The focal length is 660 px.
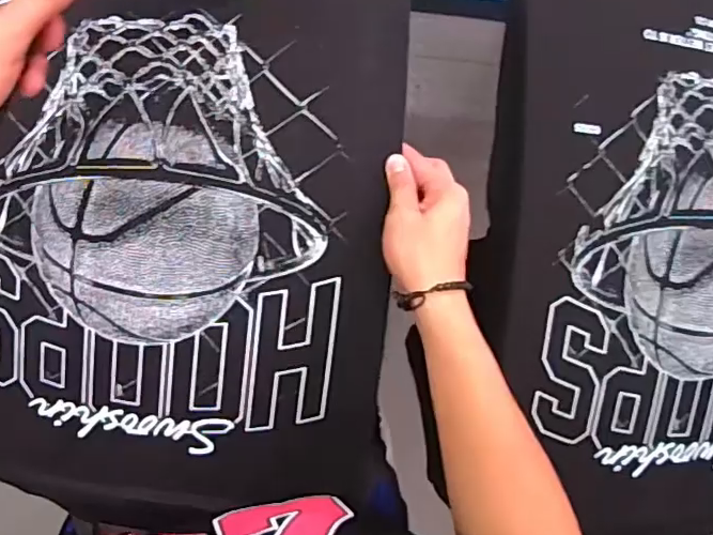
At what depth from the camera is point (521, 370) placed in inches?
21.50

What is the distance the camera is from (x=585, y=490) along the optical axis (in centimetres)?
56.6

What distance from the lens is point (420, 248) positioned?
46.7cm

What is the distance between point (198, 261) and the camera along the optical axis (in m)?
0.518

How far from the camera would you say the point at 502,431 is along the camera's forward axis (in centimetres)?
44.0

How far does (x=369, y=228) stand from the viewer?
1.702ft

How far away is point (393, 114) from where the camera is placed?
51.3cm

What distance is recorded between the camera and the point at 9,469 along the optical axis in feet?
1.774
